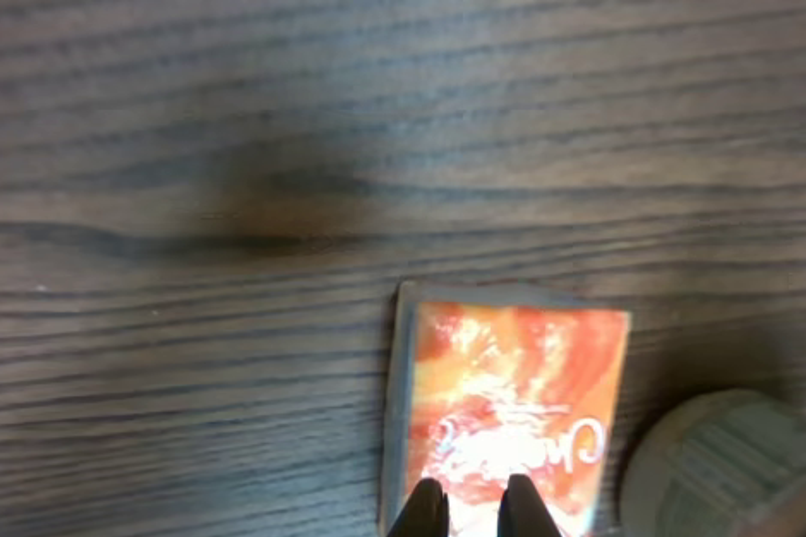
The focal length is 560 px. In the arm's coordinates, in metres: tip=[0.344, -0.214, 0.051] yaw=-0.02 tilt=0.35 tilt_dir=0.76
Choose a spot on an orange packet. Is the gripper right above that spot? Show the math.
Orange packet: pixel (506, 359)
Where the gripper would land: (426, 433)
Error right in the image ≈ 0.019 m
Error up in the image ≈ 0.016 m
Image right, in the arm's axes = (cos(yaw), sin(yaw)) = (cos(-0.02), sin(-0.02)) = (1.000, -0.020)
Image up, in the arm's axes = (-sin(yaw), cos(yaw)) = (0.020, 1.000)
Move = error right × image right + error up × image up = 0.019 × (1.000, -0.020) + 0.016 × (0.020, 1.000) = (0.019, 0.016) m
New position = tip + move = (0.344, -0.214) + (0.019, 0.016) = (0.363, -0.198) m
Length of the move = √(0.019² + 0.016²) = 0.025 m
Lined up (within 0.02 m)? 0.025 ≥ 0.02, so no
